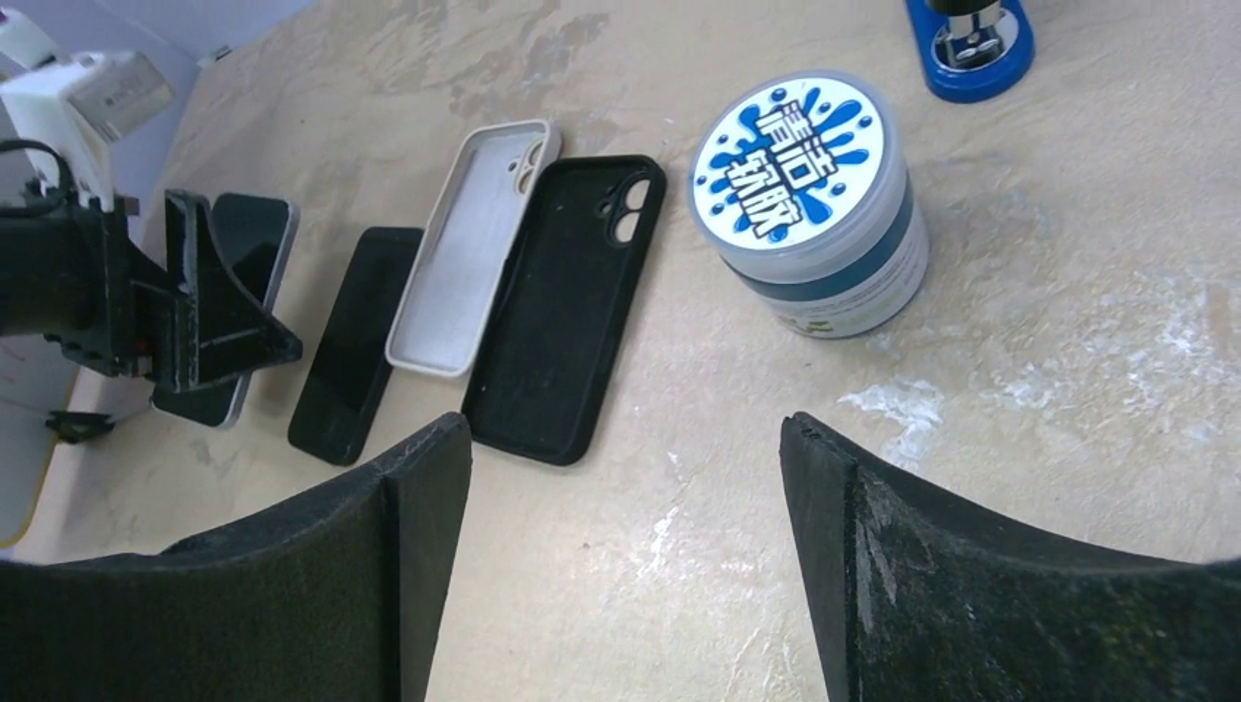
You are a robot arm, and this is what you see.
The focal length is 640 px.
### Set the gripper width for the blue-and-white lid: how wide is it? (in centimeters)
5.8 cm

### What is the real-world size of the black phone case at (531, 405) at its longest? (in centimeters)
15.2 cm

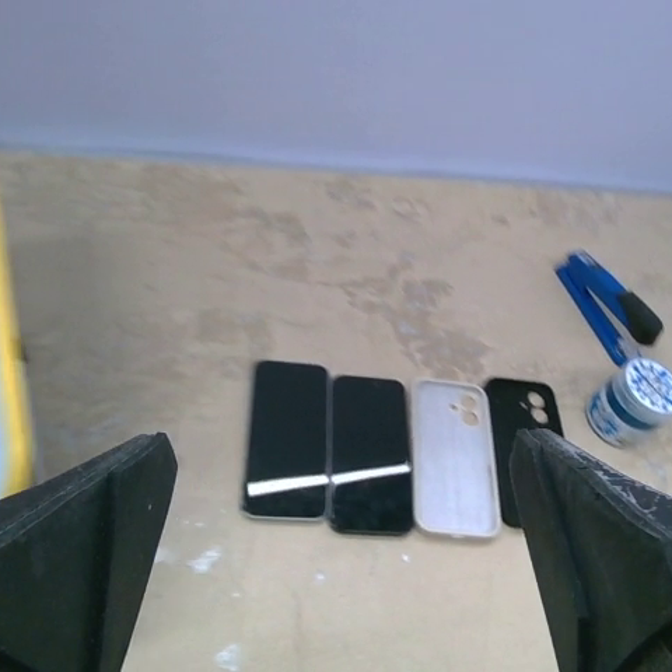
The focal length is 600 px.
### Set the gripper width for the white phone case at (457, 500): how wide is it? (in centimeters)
7.6 cm

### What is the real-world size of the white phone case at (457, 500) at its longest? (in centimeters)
14.8 cm

